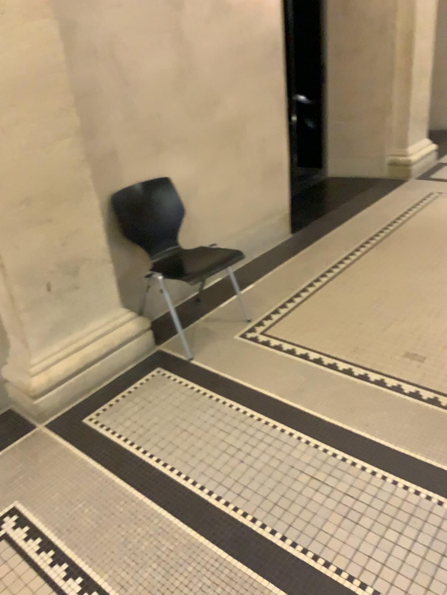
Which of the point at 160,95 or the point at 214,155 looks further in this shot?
the point at 214,155

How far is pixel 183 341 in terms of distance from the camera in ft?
8.99

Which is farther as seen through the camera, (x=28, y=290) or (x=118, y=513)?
(x=28, y=290)

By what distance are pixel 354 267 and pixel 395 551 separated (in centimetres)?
210

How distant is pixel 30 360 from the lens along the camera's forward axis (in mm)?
2227

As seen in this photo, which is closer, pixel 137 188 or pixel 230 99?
pixel 137 188

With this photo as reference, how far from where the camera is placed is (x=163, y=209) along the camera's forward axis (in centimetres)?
280

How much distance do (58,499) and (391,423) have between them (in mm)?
1340

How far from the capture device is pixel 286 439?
203 cm

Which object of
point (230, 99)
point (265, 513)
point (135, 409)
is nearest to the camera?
point (265, 513)

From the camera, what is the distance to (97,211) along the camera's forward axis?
2371mm

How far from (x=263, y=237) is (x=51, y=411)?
207 cm

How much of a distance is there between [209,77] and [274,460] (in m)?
2.20

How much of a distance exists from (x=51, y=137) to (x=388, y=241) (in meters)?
2.54

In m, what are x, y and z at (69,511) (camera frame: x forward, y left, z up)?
(1.82, 0.56, -0.79)

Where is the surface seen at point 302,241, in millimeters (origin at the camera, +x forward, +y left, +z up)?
(3867, -607, 420)

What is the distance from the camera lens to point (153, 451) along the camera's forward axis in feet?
6.70

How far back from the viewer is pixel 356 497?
174cm

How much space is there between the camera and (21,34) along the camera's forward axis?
190 cm

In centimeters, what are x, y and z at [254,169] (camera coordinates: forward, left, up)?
(347, -20, 88)

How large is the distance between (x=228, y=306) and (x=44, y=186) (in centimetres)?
134

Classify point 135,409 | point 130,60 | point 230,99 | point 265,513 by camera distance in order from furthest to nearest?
point 230,99
point 130,60
point 135,409
point 265,513

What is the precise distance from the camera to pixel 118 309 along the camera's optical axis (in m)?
2.59
